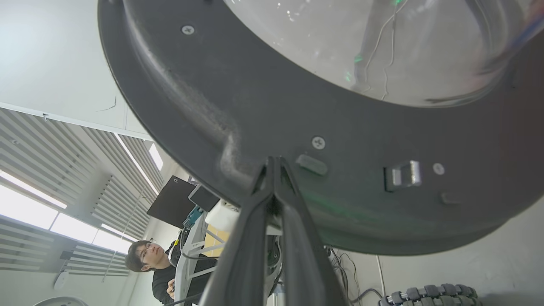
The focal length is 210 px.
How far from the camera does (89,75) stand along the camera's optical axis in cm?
96.7

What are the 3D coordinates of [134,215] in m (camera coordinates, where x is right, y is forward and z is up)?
(-2.762, 4.162, -1.319)

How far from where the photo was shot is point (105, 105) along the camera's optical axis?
102.3cm

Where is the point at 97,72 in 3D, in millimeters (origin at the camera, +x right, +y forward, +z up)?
(-814, 952, 370)

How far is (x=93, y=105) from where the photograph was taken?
103.1 cm

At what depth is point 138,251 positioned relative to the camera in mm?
1403

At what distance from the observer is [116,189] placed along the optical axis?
140.59 inches

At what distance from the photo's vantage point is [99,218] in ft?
11.119

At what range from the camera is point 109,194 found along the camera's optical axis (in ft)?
11.309

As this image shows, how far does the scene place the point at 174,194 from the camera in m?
1.206

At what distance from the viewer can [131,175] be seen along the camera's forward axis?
3813 mm

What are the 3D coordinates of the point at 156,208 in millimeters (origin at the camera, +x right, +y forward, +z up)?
(-613, 1114, -309)
